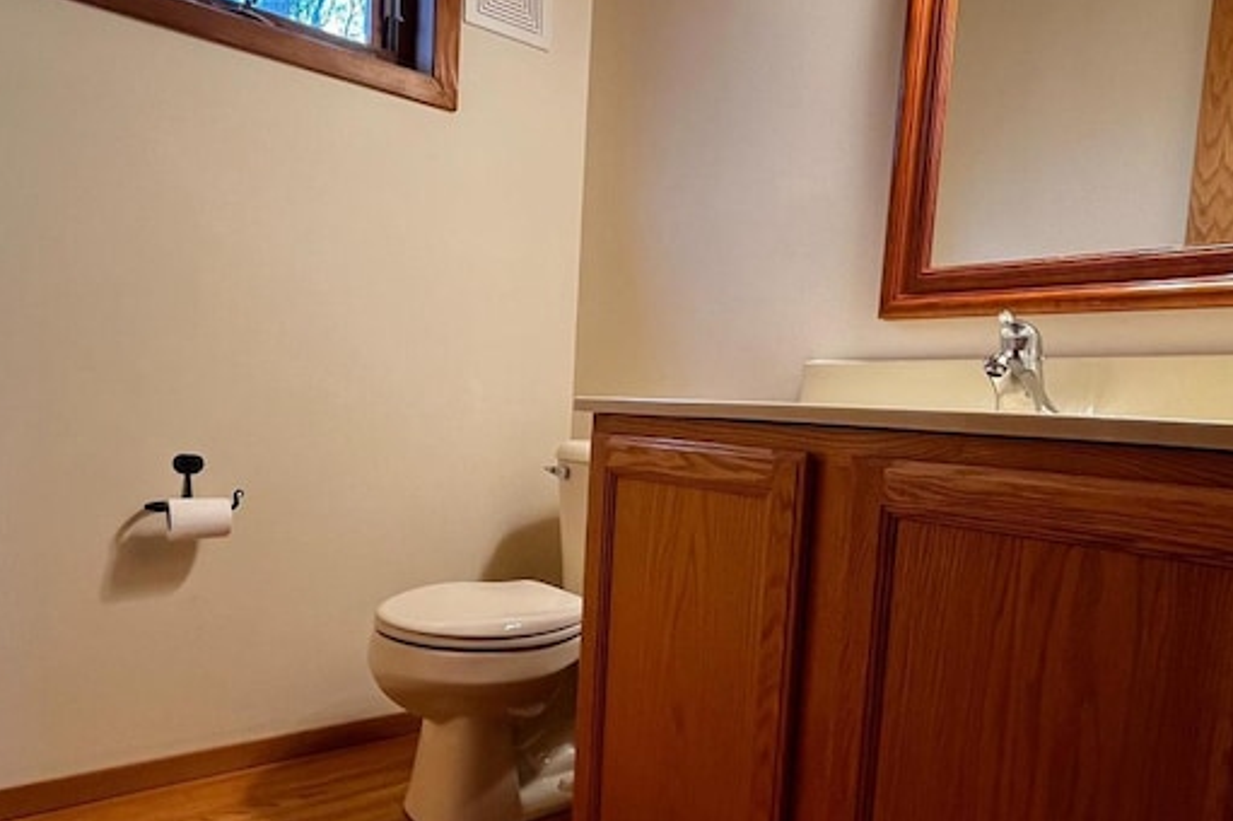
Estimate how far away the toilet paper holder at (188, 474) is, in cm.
162.9
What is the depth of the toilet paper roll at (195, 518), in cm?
158.1
